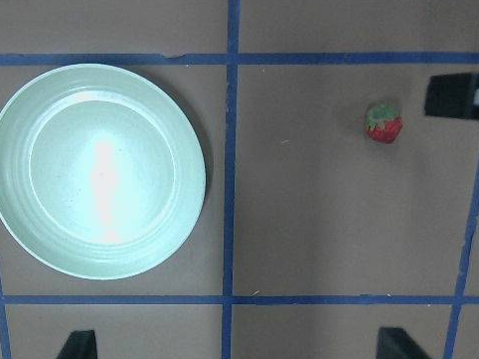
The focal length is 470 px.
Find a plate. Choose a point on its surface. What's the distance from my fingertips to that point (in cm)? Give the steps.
Where the fingertips would meet: at (236, 338), depth ≈ 15.9 cm
Plate: at (96, 171), depth ≈ 43.9 cm
Forward = object depth - fingertip depth = 43.9 - 15.9 = 28.0 cm
Right of the fingertips ≈ -11.1 cm
Down from the fingertips ≈ -8.9 cm
Straight-line distance = sqrt(forward^2 + right^2 + down^2) = sqrt(28.0^2 + (-11.1)^2 + (-8.9)^2) = 31.4 cm
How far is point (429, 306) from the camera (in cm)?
48.6
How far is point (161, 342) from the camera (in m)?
0.501
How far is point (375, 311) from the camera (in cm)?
48.8
